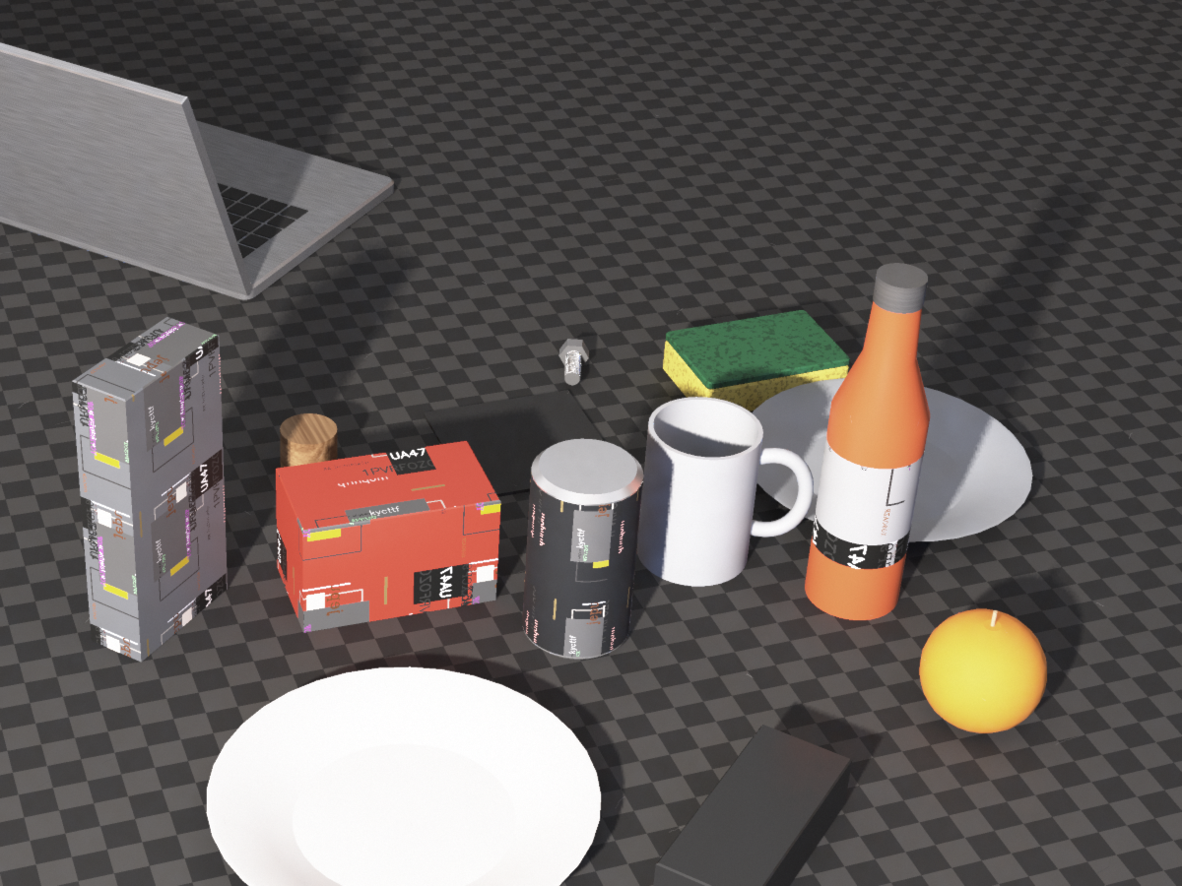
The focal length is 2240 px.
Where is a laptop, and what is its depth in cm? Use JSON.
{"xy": [160, 179], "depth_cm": 160.4}
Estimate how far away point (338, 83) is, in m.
2.02
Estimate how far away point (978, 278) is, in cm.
178.7
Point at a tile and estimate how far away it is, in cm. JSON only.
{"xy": [512, 433], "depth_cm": 155.1}
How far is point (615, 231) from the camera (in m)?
1.81
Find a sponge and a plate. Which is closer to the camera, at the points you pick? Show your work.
Sponge: at (753, 357), depth ≈ 160.0 cm
Plate: at (403, 786), depth ≈ 124.5 cm
Compare the depths: 124.5 < 160.0
Closer to the camera: plate
